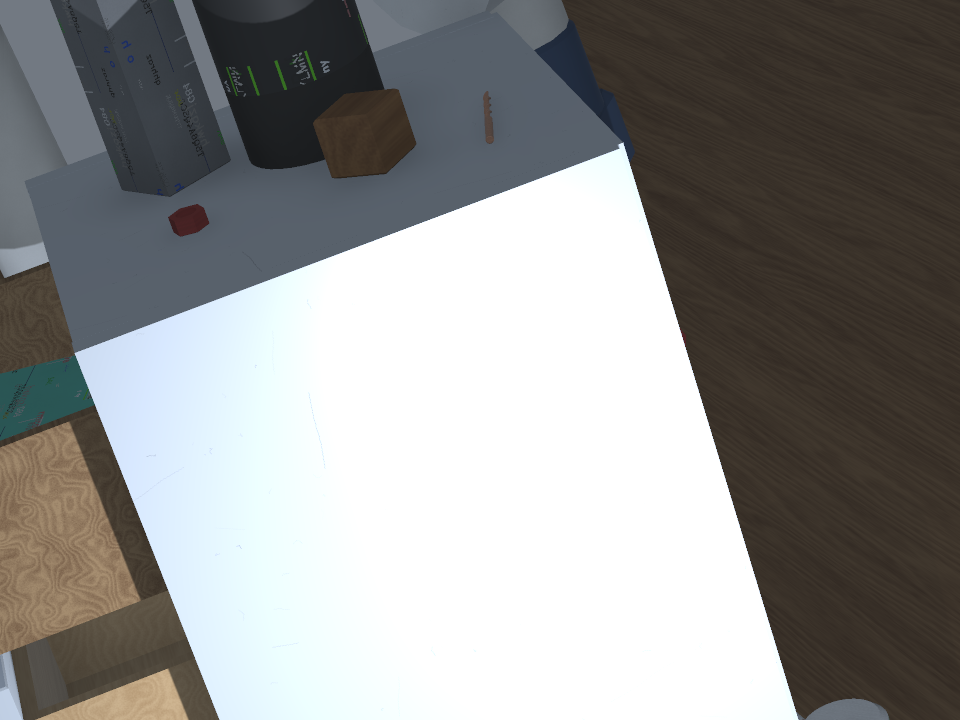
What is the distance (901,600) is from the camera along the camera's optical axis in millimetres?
3773

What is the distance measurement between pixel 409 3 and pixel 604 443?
13.52 inches

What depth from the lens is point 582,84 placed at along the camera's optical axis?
1.685 m

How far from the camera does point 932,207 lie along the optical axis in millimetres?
4833

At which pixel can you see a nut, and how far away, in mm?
(188,220), 1445 mm

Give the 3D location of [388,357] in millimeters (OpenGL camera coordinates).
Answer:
(-42, 1, -1386)

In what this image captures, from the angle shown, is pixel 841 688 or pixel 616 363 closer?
pixel 616 363

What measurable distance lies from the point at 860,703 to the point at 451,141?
452mm

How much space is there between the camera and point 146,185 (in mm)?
1516

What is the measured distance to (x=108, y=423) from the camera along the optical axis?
1.367 m

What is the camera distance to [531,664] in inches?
57.38

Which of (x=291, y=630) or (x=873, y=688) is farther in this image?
(x=873, y=688)

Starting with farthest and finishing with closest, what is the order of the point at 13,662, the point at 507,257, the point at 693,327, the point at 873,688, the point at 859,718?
1. the point at 693,327
2. the point at 873,688
3. the point at 859,718
4. the point at 13,662
5. the point at 507,257

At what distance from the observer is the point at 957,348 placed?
14.289 ft

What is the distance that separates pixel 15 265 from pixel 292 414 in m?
0.622

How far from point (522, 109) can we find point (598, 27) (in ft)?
15.491

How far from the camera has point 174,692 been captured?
56.92 inches

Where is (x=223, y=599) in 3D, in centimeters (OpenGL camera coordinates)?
(-12.0, -11.2, -140.9)
